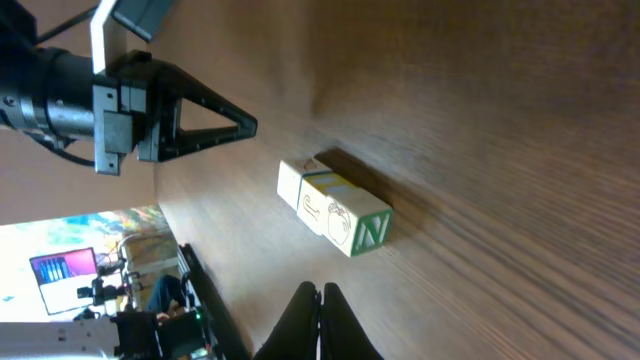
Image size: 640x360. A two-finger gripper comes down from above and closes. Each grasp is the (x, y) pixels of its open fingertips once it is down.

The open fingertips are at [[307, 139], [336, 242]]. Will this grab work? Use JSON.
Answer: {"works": true}

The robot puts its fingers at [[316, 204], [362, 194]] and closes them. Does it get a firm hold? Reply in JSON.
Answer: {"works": false, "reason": "too_narrow"}

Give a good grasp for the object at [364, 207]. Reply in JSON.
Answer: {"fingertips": [[365, 266], [376, 170]]}

